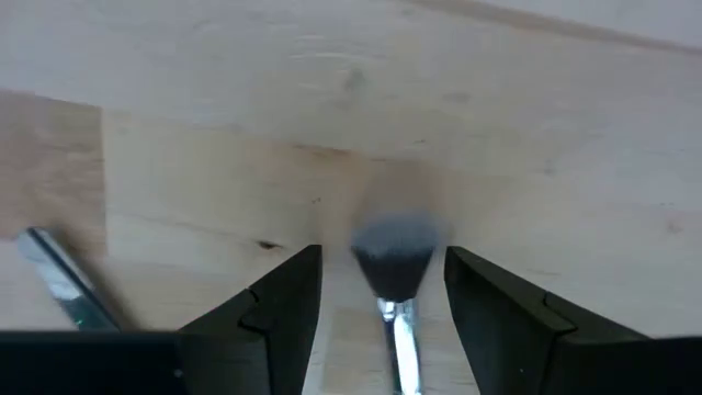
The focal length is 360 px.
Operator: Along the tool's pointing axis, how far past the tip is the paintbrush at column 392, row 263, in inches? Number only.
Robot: 0.2
